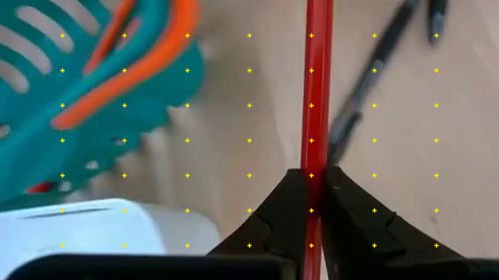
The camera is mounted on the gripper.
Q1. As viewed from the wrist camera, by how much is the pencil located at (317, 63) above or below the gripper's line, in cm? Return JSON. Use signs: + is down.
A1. {"down_cm": -3.7}

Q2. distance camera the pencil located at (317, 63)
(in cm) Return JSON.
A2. {"estimate_cm": 9.7}

